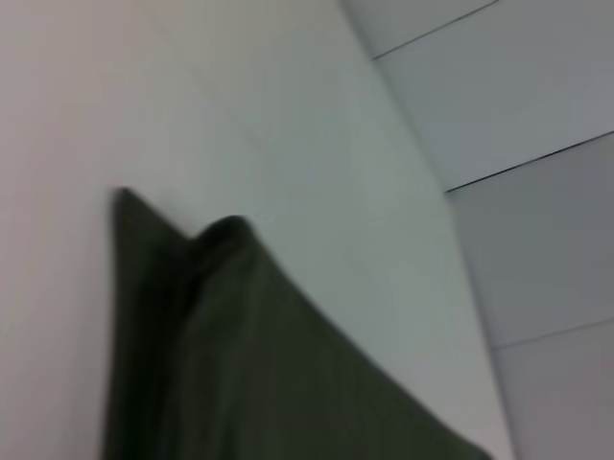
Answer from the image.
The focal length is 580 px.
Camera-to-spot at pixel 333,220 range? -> 22.1 in
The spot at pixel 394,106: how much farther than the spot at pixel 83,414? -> 37.0 in
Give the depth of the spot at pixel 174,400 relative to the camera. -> 9.8 in
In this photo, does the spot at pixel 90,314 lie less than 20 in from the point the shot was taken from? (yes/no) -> yes
